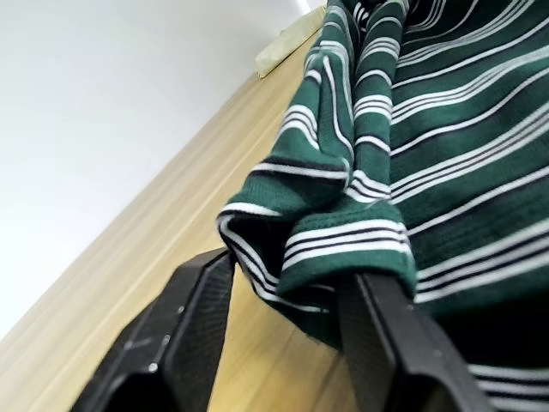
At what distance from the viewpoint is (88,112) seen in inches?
18.87

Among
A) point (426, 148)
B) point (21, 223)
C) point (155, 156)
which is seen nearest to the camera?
point (426, 148)

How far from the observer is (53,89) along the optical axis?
1.451 feet

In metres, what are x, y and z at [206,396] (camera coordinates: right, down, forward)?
(-0.019, 0.045, 0.068)

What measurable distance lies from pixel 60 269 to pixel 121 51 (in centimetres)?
43.0

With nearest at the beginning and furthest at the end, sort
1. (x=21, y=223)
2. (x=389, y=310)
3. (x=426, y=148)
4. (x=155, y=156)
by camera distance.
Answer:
1. (x=389, y=310)
2. (x=426, y=148)
3. (x=21, y=223)
4. (x=155, y=156)

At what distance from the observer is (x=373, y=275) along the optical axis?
6.6cm

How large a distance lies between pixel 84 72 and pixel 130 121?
0.103 meters

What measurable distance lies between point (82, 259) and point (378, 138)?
1.888ft

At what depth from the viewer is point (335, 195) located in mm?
83

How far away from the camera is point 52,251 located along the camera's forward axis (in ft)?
1.539

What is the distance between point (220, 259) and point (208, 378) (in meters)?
0.032

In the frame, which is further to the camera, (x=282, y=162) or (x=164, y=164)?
(x=164, y=164)

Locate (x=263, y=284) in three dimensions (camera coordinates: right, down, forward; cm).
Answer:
(-0.5, 2.1, 8.8)

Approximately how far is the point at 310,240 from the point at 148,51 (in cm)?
63.6

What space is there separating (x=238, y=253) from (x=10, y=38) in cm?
59.8

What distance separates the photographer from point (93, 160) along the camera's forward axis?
1.618 ft

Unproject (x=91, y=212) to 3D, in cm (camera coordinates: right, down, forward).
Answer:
(-35.8, -2.1, 50.1)

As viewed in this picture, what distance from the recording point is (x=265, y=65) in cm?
60.2

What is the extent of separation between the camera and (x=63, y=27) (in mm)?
437

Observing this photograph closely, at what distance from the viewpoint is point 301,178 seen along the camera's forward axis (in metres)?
0.082

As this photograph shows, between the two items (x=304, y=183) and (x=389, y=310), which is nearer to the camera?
(x=389, y=310)

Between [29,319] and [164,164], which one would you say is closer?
[29,319]
